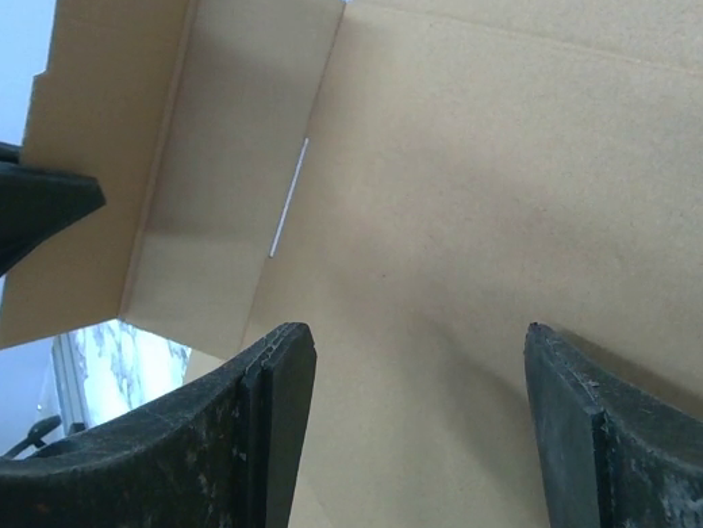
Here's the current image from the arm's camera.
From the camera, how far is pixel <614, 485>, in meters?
About 0.070 meters.
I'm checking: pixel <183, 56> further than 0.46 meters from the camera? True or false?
False
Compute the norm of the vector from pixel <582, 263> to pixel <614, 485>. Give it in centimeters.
roughly 8.1 centimeters
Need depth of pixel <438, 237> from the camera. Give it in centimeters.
18.9 centimeters from the camera.
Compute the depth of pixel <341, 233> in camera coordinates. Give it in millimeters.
Close to 239 millimeters.
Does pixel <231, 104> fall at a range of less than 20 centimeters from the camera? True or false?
False
